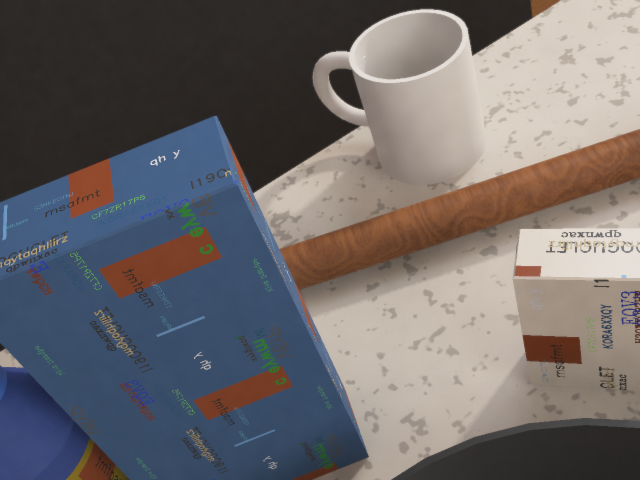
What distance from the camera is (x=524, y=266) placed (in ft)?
1.058

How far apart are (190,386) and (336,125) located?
609 millimetres

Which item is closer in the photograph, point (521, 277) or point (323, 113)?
point (521, 277)

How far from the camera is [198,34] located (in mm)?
746

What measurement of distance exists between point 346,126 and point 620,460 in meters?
0.629

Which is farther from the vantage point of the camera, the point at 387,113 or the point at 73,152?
the point at 73,152

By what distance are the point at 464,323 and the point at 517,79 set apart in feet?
0.634

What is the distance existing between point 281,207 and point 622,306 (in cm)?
23.9

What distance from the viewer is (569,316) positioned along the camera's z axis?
12.99 inches

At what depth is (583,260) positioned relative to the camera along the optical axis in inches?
12.46

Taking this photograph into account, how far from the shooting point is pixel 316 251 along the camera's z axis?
0.436 meters

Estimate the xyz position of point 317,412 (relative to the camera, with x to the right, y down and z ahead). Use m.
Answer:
(-0.001, 0.072, 0.339)

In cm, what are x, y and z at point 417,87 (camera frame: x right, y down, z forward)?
(5.1, -8.0, 43.1)

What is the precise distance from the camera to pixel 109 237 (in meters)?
0.252

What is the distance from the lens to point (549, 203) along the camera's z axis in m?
0.431

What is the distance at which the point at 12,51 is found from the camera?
2.197ft

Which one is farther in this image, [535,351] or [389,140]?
[389,140]
